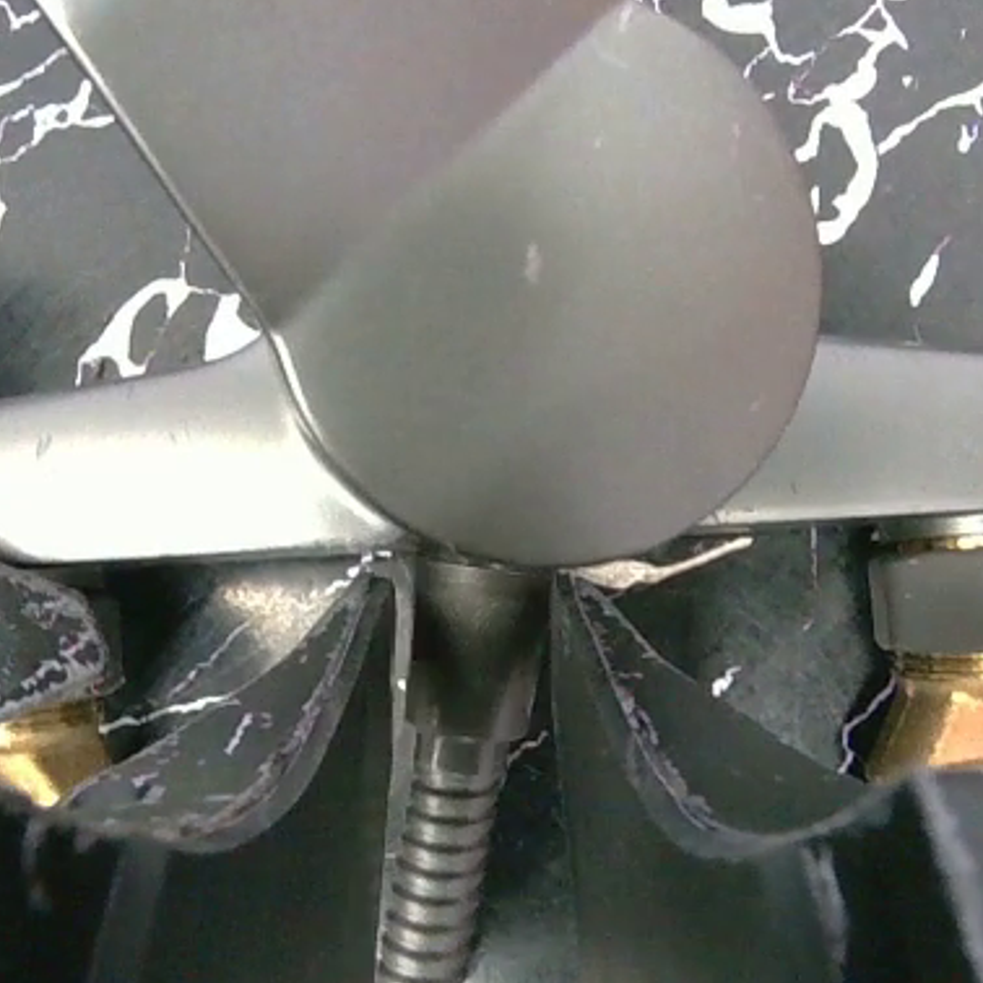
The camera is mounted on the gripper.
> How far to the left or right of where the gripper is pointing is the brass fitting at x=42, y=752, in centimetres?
left by 6.2
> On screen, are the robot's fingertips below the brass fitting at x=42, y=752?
no
